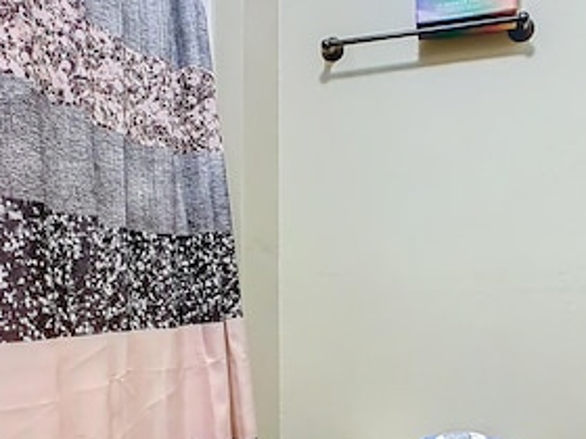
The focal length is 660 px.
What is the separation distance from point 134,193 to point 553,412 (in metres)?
1.10

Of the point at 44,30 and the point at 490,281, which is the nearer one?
the point at 44,30

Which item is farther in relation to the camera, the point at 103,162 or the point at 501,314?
the point at 501,314

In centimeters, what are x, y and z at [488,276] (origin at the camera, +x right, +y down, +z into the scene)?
(48, 15, 165)

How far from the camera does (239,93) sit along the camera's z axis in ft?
5.33

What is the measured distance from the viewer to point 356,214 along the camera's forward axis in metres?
1.76

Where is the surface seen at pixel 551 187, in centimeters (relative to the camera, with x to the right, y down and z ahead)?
(62, -7, 164)

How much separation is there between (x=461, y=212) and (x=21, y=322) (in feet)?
3.76

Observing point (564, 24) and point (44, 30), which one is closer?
point (44, 30)

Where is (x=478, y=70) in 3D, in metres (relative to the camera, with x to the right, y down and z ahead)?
(0.45, -0.36, 1.73)

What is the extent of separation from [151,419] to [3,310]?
42 cm

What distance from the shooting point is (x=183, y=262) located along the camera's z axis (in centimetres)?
130

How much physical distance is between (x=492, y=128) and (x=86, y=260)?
1089 mm

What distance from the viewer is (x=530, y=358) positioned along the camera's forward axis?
1.59 metres

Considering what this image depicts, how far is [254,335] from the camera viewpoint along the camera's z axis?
1.62 meters

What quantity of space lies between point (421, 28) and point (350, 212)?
1.55ft

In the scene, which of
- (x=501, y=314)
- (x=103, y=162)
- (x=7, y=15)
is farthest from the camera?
(x=501, y=314)

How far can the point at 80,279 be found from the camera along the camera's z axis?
1.00 meters

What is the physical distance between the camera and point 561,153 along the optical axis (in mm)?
1643

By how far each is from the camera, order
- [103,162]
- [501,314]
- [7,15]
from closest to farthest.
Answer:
[7,15], [103,162], [501,314]

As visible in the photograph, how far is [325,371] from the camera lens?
1.72 metres

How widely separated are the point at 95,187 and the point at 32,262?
207 mm

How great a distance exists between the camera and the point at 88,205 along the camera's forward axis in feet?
3.42
